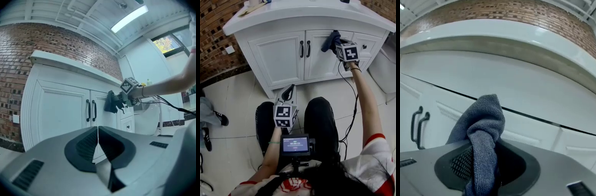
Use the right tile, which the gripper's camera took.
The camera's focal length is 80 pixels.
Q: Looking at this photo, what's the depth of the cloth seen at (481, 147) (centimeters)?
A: around 7.6 cm
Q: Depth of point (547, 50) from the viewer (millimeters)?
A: around 95 mm
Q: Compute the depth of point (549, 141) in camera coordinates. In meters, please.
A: around 0.118 m
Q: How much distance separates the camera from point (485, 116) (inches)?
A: around 3.9 in
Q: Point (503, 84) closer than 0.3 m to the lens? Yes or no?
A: yes
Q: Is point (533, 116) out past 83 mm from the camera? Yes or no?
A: yes
